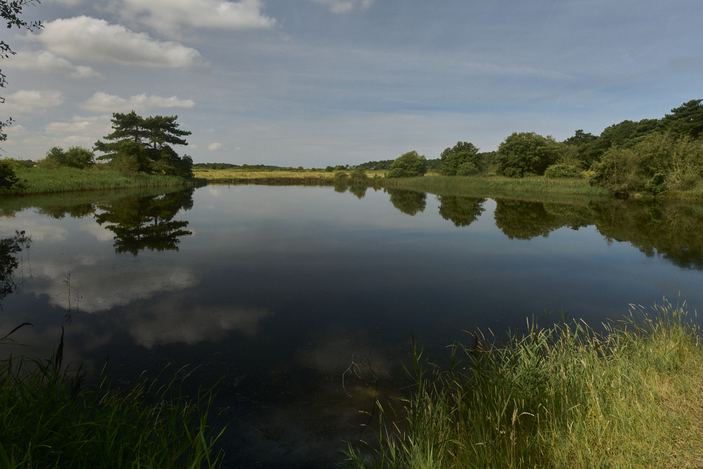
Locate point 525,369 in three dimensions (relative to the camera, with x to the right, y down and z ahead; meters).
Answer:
(1.70, 1.29, 3.88)

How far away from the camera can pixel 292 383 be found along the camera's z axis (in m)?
4.97

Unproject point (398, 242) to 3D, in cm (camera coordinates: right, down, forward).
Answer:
(175, 22, 1425)

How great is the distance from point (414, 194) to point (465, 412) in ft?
129

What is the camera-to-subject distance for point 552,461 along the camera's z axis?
10.0 feet

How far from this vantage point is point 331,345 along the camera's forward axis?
6006 millimetres

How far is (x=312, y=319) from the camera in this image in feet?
22.9

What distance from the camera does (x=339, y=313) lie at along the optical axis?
7.29 metres

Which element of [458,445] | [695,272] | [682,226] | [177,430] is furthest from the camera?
[682,226]

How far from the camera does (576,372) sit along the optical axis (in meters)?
4.21

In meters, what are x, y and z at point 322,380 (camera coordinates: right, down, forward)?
(-0.36, 1.82, 5.06)

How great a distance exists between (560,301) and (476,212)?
16.7m

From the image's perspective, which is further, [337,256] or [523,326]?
[337,256]

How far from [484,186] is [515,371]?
47.8 m

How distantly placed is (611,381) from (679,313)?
462 cm

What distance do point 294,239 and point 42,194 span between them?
76.4 feet

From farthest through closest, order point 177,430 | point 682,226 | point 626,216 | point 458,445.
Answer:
1. point 626,216
2. point 682,226
3. point 177,430
4. point 458,445

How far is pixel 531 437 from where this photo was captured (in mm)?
3312

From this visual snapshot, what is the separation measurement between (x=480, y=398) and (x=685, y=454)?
4.83 feet

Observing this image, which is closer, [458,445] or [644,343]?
[458,445]

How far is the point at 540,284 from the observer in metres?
9.12

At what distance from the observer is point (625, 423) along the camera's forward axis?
3326mm
